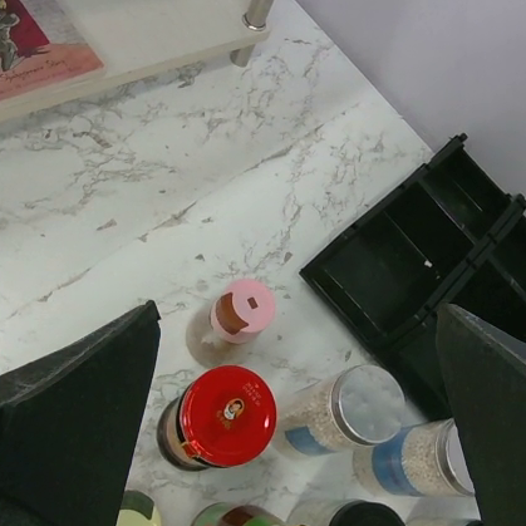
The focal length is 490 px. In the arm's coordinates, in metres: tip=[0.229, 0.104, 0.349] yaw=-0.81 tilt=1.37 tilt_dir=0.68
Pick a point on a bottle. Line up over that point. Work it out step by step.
Bottle: at (227, 323)
Going straight down, the gripper lands at: (174, 422)
Offset right in the image ≈ 0.038 m
Offset up in the image ≈ 0.083 m
Image right, in the arm's axes = (cos(yaw), sin(yaw)) = (cos(-0.81), sin(-0.81)) = (0.689, -0.724)
Image up, in the arm's axes = (-sin(yaw), cos(yaw)) = (0.724, 0.689)
Move = offset right × image right + offset up × image up = 0.038 × (0.689, -0.724) + 0.083 × (0.724, 0.689) = (0.086, 0.030) m
New position = tip + move = (0.229, 0.104) + (0.086, 0.030) = (0.315, 0.134) m
Length of the move = √(0.086² + 0.030²) = 0.091 m
Already lined up (within 0.02 m)? 0.091 ≥ 0.02, so no
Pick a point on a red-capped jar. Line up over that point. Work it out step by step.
Red-capped jar: at (220, 423)
Going straight down, the gripper lands at: (174, 422)
Offset right in the image ≈ 0.029 m
Offset up in the image ≈ 0.000 m
Image right, in the arm's axes = (cos(yaw), sin(yaw)) = (cos(-0.81), sin(-0.81)) = (0.689, -0.724)
Image up, in the arm's axes = (-sin(yaw), cos(yaw)) = (0.724, 0.689)
Move = offset right × image right + offset up × image up = 0.029 × (0.689, -0.724) + 0.000 × (0.724, 0.689) = (0.020, -0.021) m
New position = tip + move = (0.229, 0.104) + (0.020, -0.021) = (0.249, 0.083) m
Length of the move = √(0.020² + (-0.021)²) = 0.029 m
Already lined up (within 0.02 m)? 0.029 ≥ 0.02, so no
